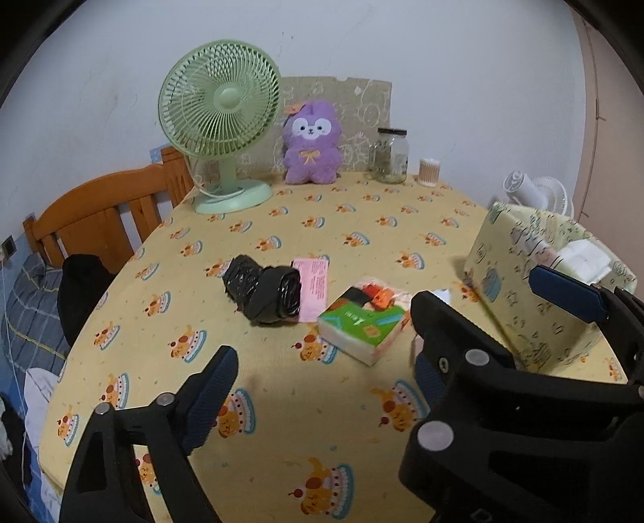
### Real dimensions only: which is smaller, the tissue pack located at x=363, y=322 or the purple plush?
tissue pack

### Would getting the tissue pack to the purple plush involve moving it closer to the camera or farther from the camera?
farther

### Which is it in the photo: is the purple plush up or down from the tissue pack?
up

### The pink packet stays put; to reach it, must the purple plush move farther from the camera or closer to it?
closer

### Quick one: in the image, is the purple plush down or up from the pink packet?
up

